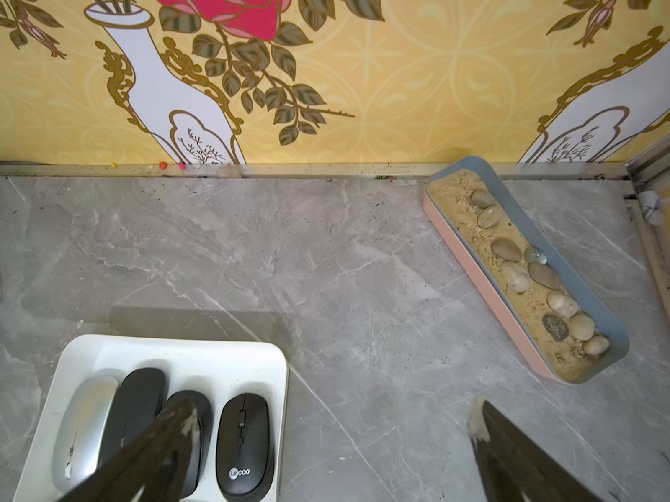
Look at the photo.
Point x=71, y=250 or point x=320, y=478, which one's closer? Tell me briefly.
It's point x=320, y=478.

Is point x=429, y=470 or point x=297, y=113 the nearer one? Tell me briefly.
Point x=429, y=470, it seems.

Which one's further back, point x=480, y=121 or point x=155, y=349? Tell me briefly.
Point x=480, y=121 is further.

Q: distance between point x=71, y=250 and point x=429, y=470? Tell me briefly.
Around 55.5 centimeters.

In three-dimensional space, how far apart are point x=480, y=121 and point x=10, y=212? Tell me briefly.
My estimate is 73.9 centimeters.

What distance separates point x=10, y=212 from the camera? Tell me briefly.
43.0 centimeters, roughly.

